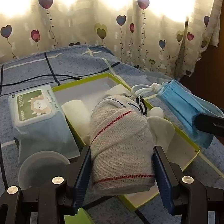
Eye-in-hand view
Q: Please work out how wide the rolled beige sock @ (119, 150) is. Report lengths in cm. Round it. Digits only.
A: 5
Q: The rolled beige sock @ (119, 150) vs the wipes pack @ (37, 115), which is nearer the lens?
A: rolled beige sock
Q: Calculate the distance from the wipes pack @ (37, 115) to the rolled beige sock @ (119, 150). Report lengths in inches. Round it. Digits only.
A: 6
